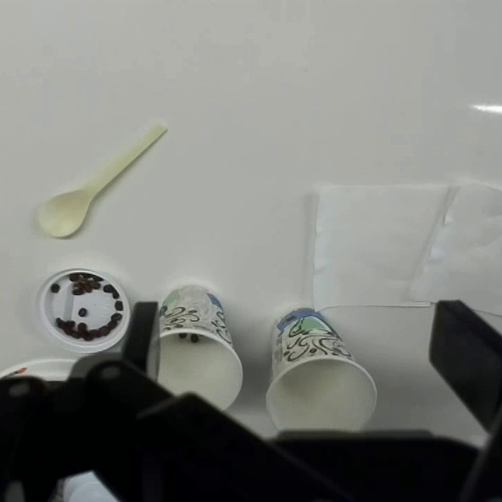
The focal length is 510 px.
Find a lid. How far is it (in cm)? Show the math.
Position in the image: (82, 298)
Opposite edges: (84, 269), (84, 353)
Apparent size = 353 - 269 = 84 px
Physical size ≈ 8.5 cm
Depth = focal length · physical size / apparent size = 510 · 8.5 / 84 = 51.6 cm
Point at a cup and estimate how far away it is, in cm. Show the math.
Position in the image: (321, 392)
Opposite edges: (272, 368), (365, 370)
Apparent size = √((365 - 272)² + (370 - 368)²) = 93 px
Physical size ≈ 7.3 cm
Depth = focal length · physical size / apparent size = 510 · 7.3 / 93 = 40.0 cm
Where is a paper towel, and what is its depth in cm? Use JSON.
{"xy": [500, 236], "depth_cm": 47.4}
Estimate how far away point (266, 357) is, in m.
0.530
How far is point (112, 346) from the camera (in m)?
0.521
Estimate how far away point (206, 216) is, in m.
0.473
